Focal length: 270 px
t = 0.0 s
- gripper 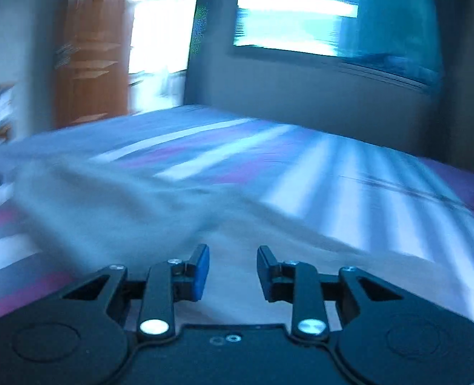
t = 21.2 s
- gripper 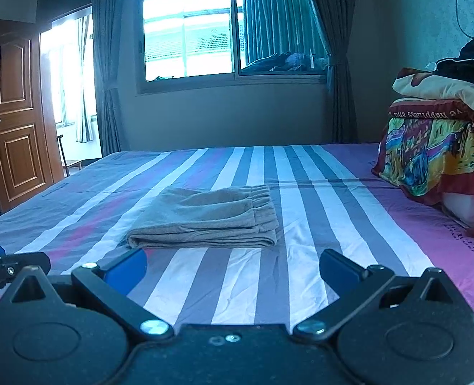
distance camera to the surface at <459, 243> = 0.417 meters.
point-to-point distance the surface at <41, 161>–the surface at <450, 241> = 2.893 meters.
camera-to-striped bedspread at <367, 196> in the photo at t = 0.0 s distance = 0.454 meters.
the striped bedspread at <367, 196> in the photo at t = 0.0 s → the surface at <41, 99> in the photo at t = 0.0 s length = 2.185 meters.
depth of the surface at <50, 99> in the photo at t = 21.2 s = 2.109 meters.
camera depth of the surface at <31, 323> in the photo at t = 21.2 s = 0.047 meters.
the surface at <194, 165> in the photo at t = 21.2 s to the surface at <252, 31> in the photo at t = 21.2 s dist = 1.640 meters.
